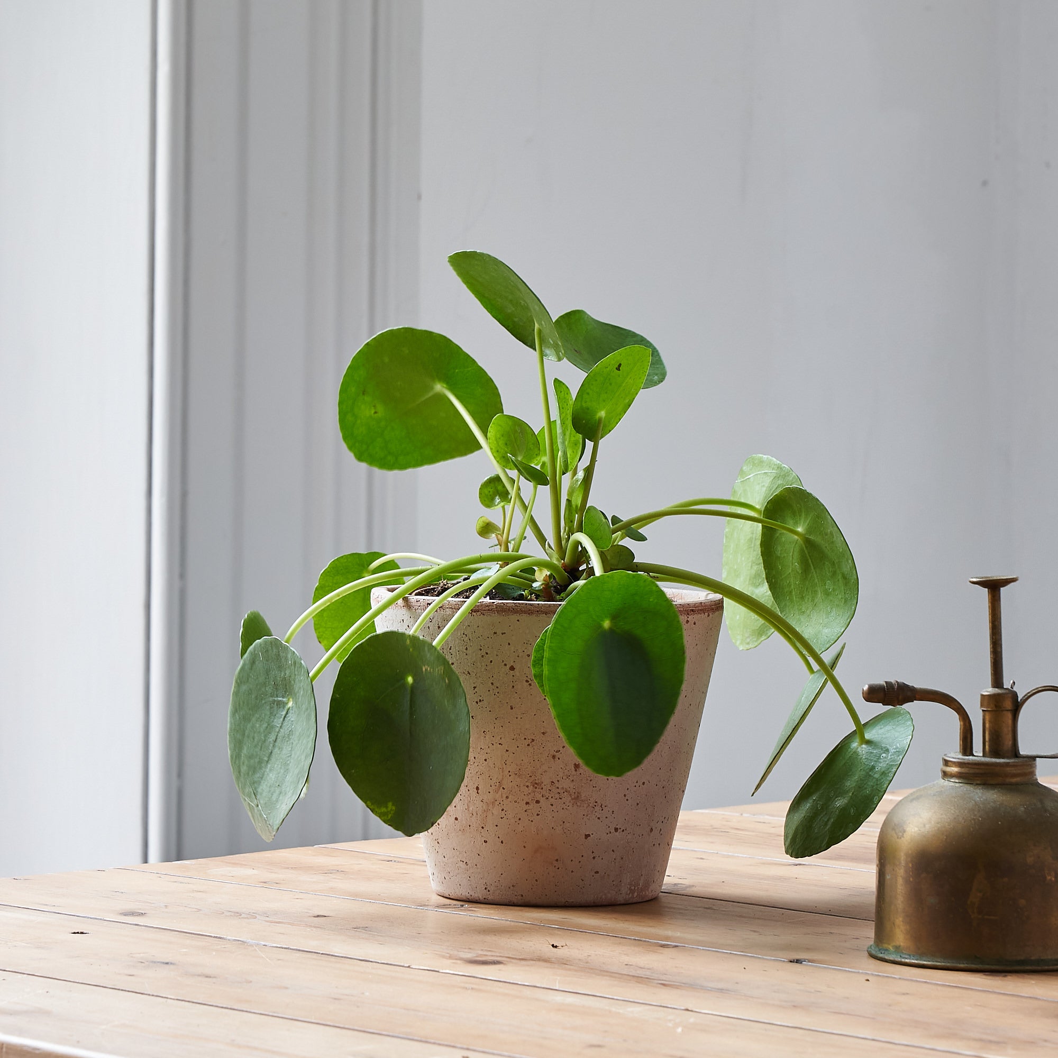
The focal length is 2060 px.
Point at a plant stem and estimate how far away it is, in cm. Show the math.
Pixel: (419, 583)
Endpoints: (309, 674), (550, 559)
Size in the image = sqrt((550 - 309)^2 + (674 - 559)^2) = 267 px
Physical size ≈ 11.0 cm
Depth = focal length * physical size / size in the image = 2060 * 11.0 / 267 = 84.9 cm
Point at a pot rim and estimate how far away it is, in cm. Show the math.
Pixel: (523, 607)
Endpoints: (371, 601), (720, 601)
Size in the image = 720 - 371 = 349 px
Physical size ≈ 14.5 cm
Depth = focal length * physical size / size in the image = 2060 * 14.5 / 349 = 85.6 cm
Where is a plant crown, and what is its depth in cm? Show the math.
Pixel: (567, 569)
Endpoints: (255, 611), (858, 590)
Size in the image = sqrt((858 - 255)^2 + (611 - 590)^2) = 603 px
Physical size ≈ 24.9 cm
Depth = focal length * physical size / size in the image = 2060 * 24.9 / 603 = 85.1 cm
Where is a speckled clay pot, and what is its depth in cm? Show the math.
Pixel: (544, 778)
Endpoints: (525, 604), (575, 902)
Size in the image = sqrt((575 - 525)^2 + (902 - 604)^2) = 302 px
Physical size ≈ 12.5 cm
Depth = focal length * physical size / size in the image = 2060 * 12.5 / 302 = 85.3 cm
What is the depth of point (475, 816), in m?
0.85
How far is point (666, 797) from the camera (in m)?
0.87
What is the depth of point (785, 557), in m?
0.87
